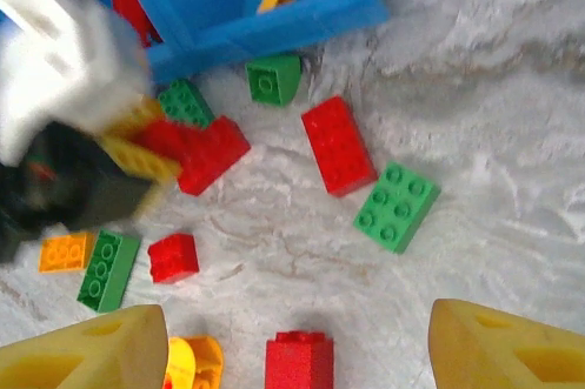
Q1. If the robot finishes with the green brick at (392,214) and moves on to the red cube lego at (300,356), is its sideways motion in the image to the right or left?
[1] left
[2] right
A1. [1]

Q2. If a tool sweeps the green brick at (392,214) leftward in the camera image, does the green brick at (392,214) get closer to the red cube lego at (300,356)?
[1] yes
[2] no
A2. [1]

